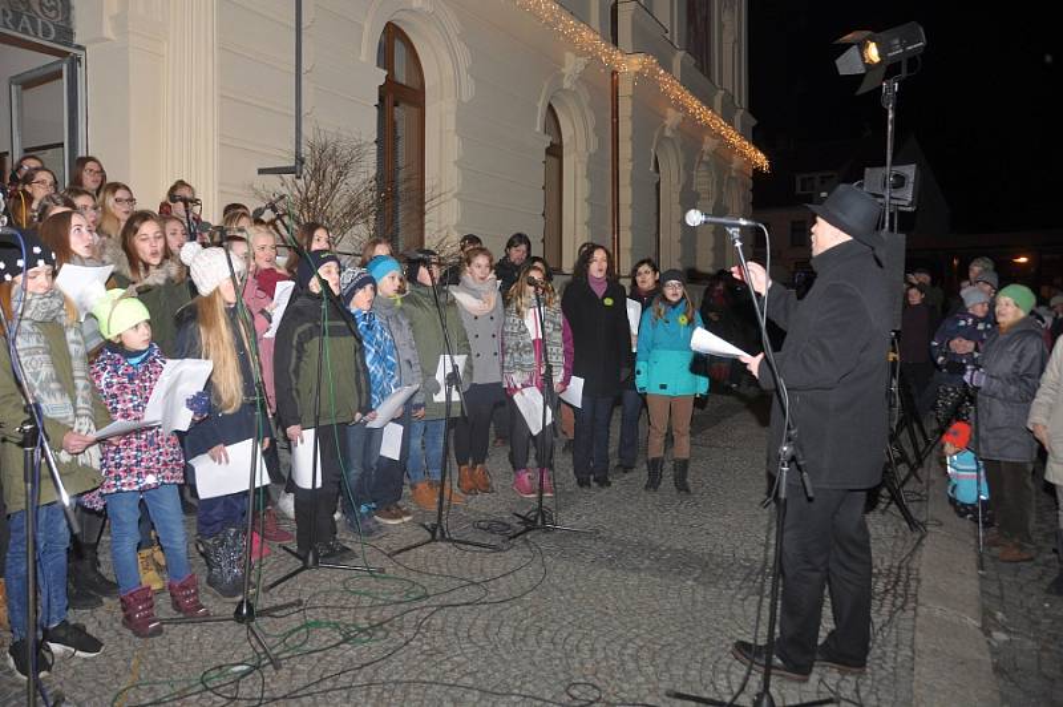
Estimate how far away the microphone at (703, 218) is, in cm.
319.4
